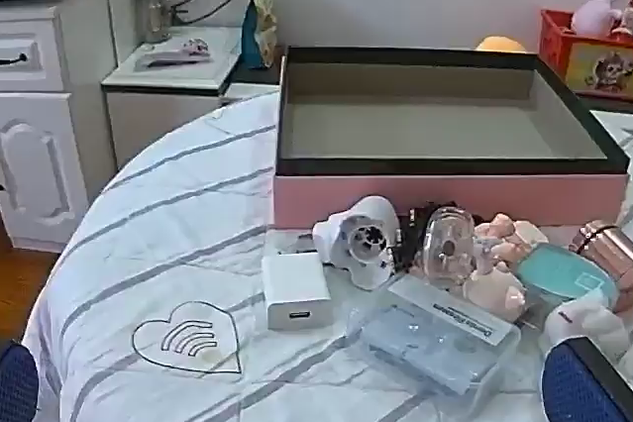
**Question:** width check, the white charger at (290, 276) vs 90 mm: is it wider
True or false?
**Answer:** False.

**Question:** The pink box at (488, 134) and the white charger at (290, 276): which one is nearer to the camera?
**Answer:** The white charger is closer to the camera.

